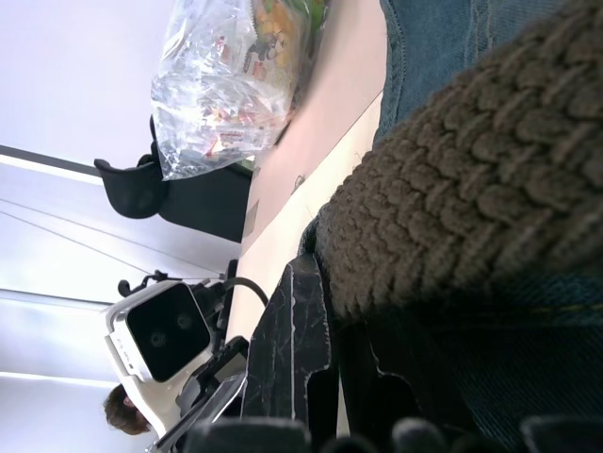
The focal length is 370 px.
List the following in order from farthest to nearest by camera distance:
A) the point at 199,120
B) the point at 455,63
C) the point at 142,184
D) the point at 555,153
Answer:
the point at 142,184 > the point at 199,120 > the point at 455,63 > the point at 555,153

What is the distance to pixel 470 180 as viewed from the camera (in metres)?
0.063

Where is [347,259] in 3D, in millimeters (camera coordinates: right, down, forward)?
(9, 6, 70)

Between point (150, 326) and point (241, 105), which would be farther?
point (241, 105)

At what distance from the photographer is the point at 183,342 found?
18.5 cm

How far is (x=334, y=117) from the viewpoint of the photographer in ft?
1.061

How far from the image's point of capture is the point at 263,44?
13.73 inches

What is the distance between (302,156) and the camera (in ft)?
1.325

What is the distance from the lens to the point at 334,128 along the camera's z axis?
0.320 metres

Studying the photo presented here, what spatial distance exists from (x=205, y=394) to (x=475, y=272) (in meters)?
0.140

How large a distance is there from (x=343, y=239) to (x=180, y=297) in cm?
14.2

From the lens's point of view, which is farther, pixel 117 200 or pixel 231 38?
pixel 117 200

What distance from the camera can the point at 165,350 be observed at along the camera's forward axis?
177 millimetres

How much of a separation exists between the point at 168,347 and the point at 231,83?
307 millimetres

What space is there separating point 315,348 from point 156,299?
144mm

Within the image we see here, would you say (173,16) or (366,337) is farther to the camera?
(173,16)

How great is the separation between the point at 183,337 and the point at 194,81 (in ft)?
1.051

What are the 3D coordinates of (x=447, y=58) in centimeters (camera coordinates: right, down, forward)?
(6.6, -7.6, 16.5)

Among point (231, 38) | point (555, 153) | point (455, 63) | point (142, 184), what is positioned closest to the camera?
point (555, 153)

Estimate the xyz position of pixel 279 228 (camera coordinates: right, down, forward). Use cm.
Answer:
(-2.5, 0.2, 43.1)

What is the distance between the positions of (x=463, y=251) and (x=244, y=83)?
38.1cm

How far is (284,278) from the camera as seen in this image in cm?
7.6

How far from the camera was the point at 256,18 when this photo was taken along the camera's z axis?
1.102 ft
